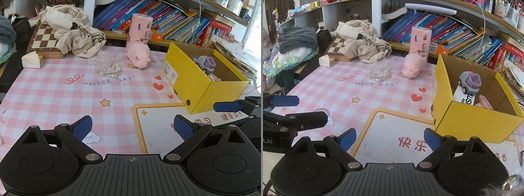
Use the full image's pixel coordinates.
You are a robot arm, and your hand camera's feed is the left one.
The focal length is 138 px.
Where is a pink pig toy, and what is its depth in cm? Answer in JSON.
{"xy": [139, 55], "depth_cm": 45.6}
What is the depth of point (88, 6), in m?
0.471
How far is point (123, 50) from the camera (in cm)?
58.8
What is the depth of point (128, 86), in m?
0.405
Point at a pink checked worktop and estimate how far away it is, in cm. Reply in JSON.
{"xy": [46, 96], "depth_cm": 30.7}
